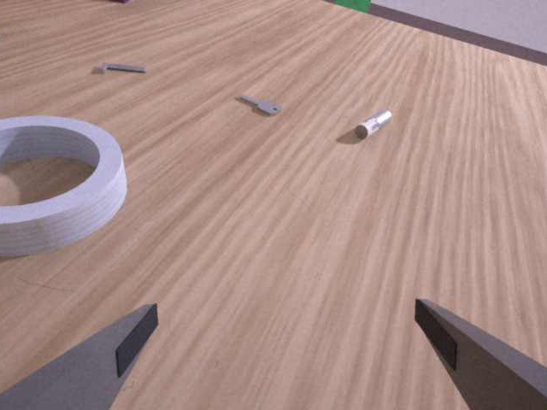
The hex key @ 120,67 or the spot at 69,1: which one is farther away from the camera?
The spot at 69,1
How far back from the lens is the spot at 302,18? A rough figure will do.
24 inches
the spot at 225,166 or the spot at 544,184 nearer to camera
The spot at 225,166
